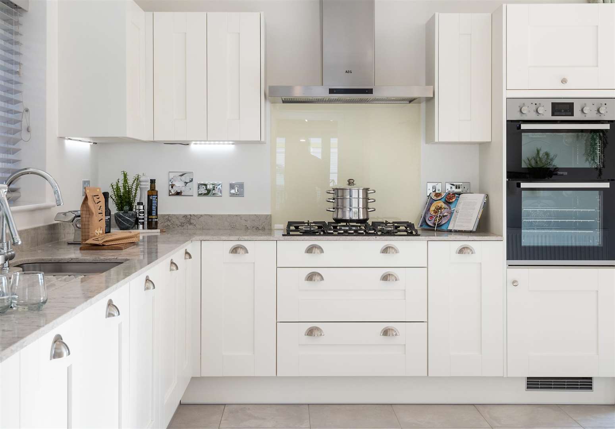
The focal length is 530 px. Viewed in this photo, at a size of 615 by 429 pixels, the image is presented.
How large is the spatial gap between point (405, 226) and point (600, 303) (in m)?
1.13

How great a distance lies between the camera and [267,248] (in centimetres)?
292

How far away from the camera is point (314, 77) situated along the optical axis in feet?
11.5

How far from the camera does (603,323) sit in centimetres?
294

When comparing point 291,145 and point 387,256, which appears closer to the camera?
point 387,256

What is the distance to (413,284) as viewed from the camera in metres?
2.92

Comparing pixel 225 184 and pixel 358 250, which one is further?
pixel 225 184

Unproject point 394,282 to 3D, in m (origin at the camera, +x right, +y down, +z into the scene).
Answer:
(0.47, 0.37, 2.92)

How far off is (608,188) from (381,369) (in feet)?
5.25

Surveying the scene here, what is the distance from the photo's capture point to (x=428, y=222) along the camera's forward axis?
3400 mm

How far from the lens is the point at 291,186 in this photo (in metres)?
3.54

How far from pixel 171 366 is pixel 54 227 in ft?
3.56

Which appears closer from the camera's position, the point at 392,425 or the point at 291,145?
the point at 392,425

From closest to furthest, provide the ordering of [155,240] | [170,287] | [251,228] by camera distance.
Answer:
[170,287] → [155,240] → [251,228]

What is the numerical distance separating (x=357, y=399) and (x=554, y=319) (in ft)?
3.86

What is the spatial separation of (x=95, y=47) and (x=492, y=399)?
293 cm

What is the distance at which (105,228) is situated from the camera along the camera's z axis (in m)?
2.81

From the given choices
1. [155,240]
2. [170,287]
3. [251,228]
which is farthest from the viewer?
[251,228]

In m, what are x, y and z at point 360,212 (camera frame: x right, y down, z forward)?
(0.32, -0.01, 3.21)

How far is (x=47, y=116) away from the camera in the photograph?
111 inches

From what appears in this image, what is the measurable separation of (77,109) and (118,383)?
177 centimetres

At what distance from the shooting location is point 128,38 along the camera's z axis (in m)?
2.87

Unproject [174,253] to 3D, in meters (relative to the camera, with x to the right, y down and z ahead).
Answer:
(-0.62, 0.18, 2.50)
